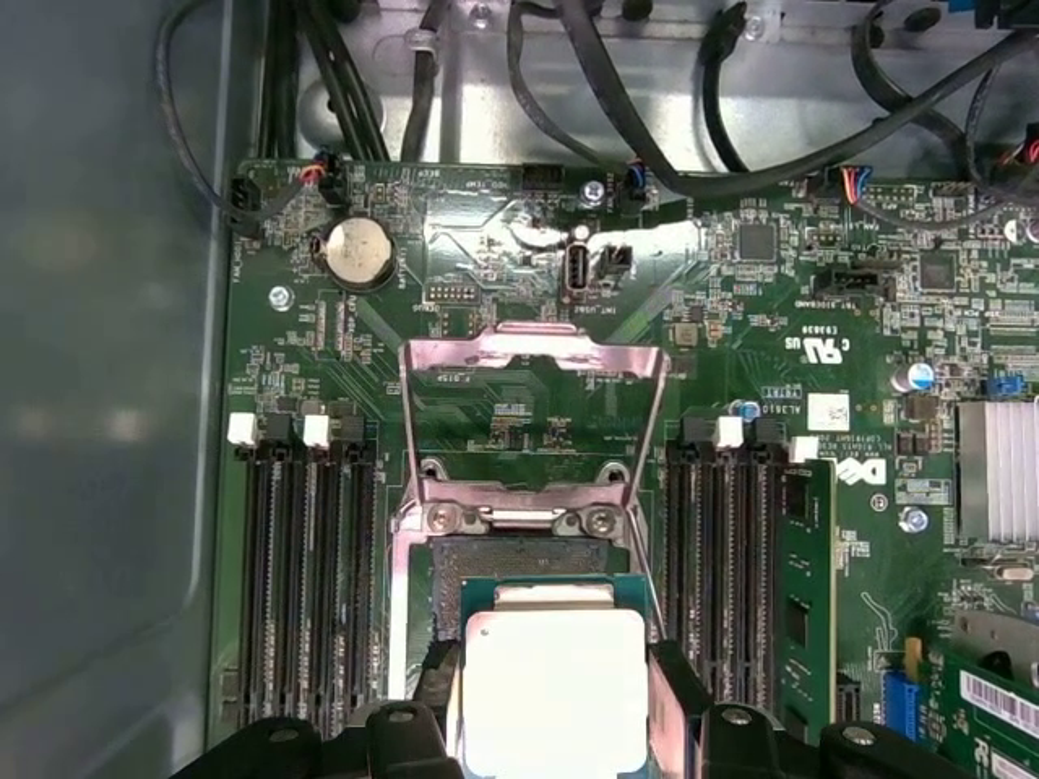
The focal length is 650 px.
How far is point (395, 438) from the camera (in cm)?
19.5
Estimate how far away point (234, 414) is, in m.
0.177
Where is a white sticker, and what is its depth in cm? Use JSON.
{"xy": [828, 409], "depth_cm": 19.9}
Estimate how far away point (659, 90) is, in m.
0.219
